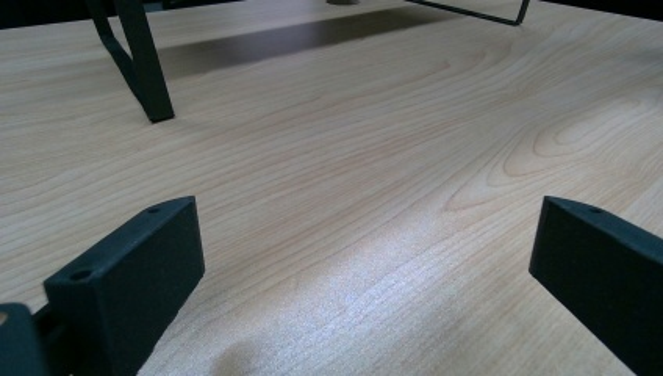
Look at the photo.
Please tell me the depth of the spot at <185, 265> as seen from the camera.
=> The depth is 87 mm.
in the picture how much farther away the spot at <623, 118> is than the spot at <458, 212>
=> My estimate is 109 mm.
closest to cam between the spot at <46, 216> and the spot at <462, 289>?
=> The spot at <462, 289> is in front.
